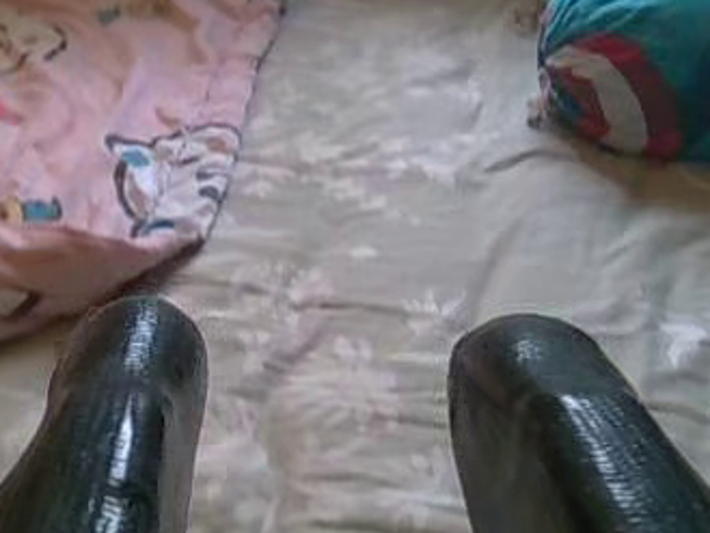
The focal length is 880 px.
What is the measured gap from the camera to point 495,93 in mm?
987

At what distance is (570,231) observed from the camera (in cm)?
76.8

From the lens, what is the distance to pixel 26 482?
0.064 metres

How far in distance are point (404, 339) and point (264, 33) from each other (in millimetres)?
544

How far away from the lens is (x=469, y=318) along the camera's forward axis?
66.6 centimetres

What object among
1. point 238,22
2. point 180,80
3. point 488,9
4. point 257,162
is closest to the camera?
point 257,162

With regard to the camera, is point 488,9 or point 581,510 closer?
point 581,510

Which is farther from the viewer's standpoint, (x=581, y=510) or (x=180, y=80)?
(x=180, y=80)

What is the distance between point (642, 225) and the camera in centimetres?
78.0

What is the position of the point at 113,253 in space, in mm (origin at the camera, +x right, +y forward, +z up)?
(-181, 625, 9)

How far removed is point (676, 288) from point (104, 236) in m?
0.449

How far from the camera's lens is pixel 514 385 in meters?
0.085

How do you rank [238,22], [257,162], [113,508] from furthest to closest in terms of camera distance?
1. [238,22]
2. [257,162]
3. [113,508]

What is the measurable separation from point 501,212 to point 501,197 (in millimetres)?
25

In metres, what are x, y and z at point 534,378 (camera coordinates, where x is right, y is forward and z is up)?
(0.017, 0.083, -0.011)

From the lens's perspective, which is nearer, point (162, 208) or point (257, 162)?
point (162, 208)

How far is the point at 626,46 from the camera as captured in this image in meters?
0.817

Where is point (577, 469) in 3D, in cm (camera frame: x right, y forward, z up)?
(1.8, 7.1, -1.6)

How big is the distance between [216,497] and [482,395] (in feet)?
1.443

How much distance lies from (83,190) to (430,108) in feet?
1.300

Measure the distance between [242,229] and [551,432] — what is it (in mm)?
675

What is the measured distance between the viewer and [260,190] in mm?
791

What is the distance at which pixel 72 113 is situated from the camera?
0.846 m
